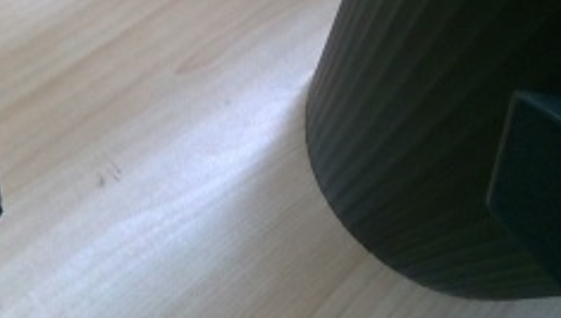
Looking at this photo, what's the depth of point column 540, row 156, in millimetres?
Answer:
Roughly 85 mm from the viewpoint.
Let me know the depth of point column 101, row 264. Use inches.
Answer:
Maybe 10.9 in.
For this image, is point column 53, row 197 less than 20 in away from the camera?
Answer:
yes
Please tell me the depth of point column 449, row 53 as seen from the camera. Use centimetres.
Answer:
Maybe 17.3 cm.
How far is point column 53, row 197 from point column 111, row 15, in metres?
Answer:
approx 0.130 m
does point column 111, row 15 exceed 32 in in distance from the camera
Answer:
no
